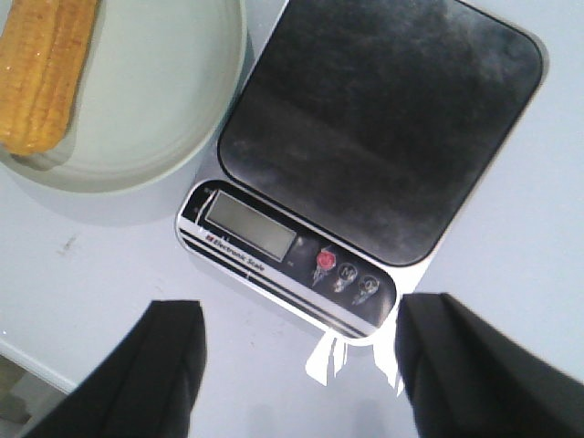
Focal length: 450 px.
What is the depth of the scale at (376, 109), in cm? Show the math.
Real size: about 13.4 cm
Edge pixels: (249, 78), (461, 204)
Size in the image = sqrt((461 - 249)^2 + (204 - 78)^2) = 247 px
Depth = focal length * real size / size in the image = 450 * 13.4 / 247 = 24.4 cm
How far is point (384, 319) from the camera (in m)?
0.268
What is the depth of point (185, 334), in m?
0.096
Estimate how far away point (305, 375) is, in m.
0.297
